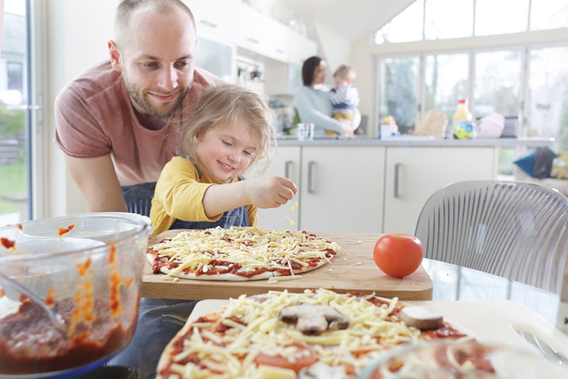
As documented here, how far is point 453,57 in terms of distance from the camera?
8.00 metres

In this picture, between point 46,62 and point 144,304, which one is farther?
point 46,62

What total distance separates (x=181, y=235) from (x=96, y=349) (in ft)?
2.40

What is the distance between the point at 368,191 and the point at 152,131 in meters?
1.84

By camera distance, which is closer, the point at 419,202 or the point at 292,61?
the point at 419,202

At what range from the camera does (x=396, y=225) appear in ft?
10.9

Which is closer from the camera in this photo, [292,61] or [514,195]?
[514,195]

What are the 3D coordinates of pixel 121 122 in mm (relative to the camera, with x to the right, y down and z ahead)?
(-616, -254, 1830)

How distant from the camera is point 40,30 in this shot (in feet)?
11.2

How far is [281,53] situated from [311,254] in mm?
5609

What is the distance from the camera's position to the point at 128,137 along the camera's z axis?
1.88 metres

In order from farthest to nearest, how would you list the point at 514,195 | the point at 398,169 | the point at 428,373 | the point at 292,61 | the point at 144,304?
the point at 292,61, the point at 398,169, the point at 514,195, the point at 144,304, the point at 428,373

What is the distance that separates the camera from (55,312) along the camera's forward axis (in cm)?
58

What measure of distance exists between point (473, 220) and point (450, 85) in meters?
7.13

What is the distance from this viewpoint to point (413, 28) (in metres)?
8.23

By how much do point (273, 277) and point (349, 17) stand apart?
24.0 feet

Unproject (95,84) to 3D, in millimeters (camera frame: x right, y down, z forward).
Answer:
(-710, -394, 1812)

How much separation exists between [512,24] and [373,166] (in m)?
5.82

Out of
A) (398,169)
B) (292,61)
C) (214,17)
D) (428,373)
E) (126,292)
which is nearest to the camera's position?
(428,373)

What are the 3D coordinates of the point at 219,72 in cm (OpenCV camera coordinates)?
(-68, -123, 507)

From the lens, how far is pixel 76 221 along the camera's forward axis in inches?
32.1

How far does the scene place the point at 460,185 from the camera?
1604mm

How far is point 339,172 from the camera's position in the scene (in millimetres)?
3367
